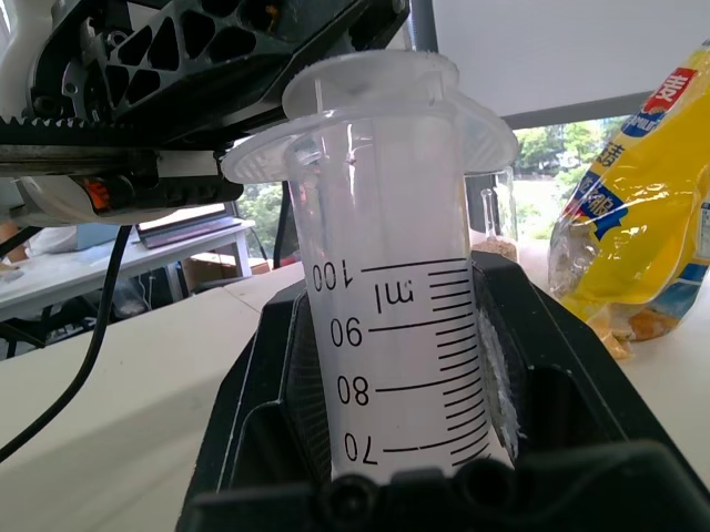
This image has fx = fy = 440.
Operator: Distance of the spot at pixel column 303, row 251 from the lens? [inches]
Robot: Approx. 3.3 in.
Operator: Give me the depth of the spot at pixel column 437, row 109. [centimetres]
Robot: Approx. 7.5 cm.
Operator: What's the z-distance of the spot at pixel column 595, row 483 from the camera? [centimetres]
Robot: Approx. 5.2 cm.
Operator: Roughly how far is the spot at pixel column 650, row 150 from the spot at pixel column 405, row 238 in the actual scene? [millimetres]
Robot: Approx. 247 mm.
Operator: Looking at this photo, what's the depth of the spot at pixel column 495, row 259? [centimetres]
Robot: Approx. 8.6 cm.
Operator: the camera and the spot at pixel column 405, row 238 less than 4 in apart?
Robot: Yep.
